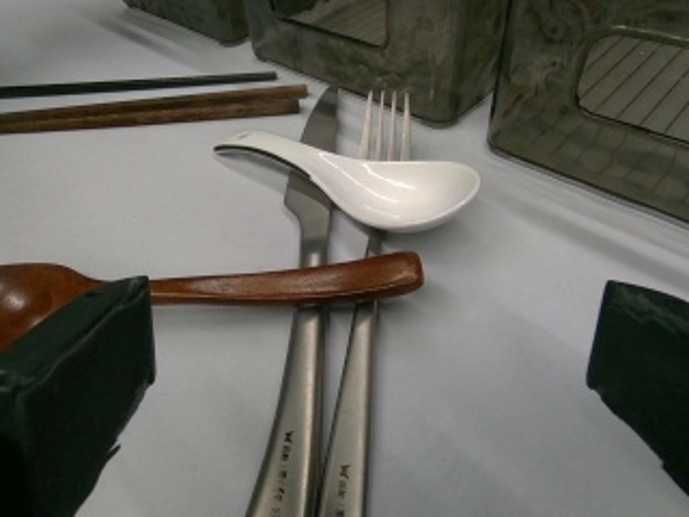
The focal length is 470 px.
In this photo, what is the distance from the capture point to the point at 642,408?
0.256 feet

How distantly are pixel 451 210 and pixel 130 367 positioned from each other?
0.12 meters

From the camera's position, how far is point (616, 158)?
7.01 inches

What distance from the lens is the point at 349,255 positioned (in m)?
0.17

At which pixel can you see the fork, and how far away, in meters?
(356,356), 0.143 meters

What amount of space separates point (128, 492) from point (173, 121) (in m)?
0.19

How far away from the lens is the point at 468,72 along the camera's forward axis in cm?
21.7

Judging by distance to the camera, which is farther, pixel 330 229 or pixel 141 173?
pixel 141 173

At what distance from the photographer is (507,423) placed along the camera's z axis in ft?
0.43

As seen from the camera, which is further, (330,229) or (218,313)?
(330,229)

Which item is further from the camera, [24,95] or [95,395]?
[24,95]

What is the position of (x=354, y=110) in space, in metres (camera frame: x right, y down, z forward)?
(0.005, -0.076, 0.243)

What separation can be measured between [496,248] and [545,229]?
0.071ft

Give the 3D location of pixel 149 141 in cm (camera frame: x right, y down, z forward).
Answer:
(-10.3, -6.2, 24.2)

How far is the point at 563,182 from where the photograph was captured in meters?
0.20

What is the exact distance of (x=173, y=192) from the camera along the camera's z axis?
8.32 inches

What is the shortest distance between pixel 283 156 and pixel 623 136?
12.9 cm

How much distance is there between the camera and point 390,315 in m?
0.16
